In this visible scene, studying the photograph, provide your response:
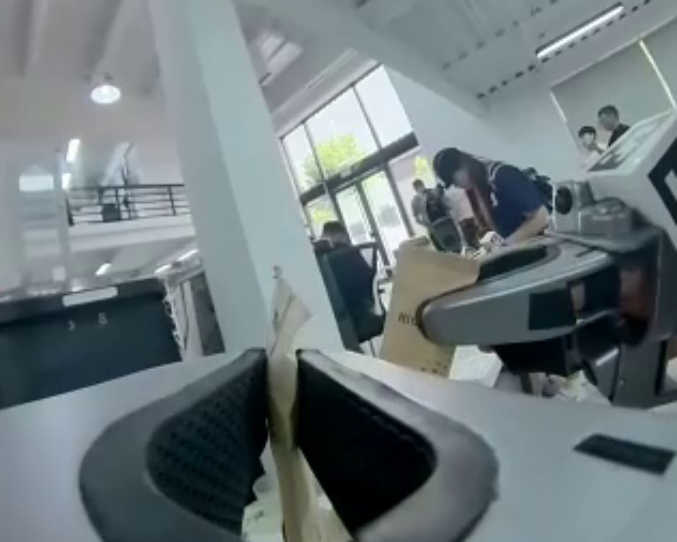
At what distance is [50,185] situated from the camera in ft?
4.059

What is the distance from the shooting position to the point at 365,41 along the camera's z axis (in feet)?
6.445

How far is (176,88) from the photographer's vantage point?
764 millimetres

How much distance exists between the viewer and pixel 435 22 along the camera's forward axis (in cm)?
234.7

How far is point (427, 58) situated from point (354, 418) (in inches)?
142.31

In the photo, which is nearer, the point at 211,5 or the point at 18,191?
the point at 211,5

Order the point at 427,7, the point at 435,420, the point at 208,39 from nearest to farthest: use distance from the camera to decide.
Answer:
1. the point at 435,420
2. the point at 208,39
3. the point at 427,7

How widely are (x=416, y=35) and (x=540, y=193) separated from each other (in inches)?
80.24

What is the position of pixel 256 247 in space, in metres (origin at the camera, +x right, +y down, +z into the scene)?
(-0.189, -0.051, 0.733)

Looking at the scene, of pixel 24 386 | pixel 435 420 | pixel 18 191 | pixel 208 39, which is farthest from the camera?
pixel 18 191

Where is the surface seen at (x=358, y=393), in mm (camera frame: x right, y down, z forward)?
(6, 32, 86)

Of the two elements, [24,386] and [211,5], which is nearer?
[24,386]

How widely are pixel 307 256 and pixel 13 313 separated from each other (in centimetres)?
69.2

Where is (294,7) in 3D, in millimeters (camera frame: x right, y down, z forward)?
(-199, -1465, 1413)

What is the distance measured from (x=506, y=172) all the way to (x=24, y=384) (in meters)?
1.882

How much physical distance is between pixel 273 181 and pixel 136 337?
545 millimetres

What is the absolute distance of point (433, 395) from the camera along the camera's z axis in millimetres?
82

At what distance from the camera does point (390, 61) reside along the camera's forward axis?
224.1 centimetres

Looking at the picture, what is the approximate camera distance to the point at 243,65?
80.7cm

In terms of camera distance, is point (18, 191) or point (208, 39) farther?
point (18, 191)

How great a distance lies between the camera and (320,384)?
3.96 inches

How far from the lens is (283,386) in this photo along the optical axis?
0.354 ft

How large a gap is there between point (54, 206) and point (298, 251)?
1423mm
